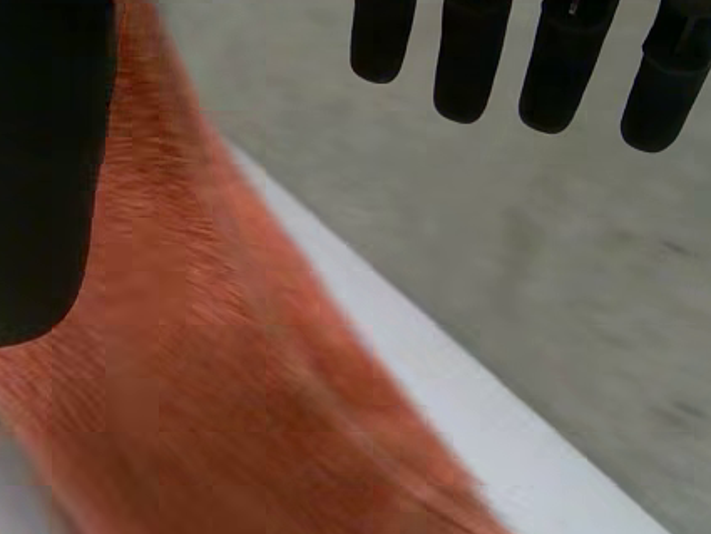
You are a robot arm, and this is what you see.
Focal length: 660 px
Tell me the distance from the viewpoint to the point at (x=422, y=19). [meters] 0.62 meters
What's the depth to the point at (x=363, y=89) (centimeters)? 65 centimeters
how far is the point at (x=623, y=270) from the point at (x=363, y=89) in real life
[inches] 12 inches
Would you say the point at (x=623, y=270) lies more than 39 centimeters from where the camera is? Yes
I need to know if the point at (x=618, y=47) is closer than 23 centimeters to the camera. No
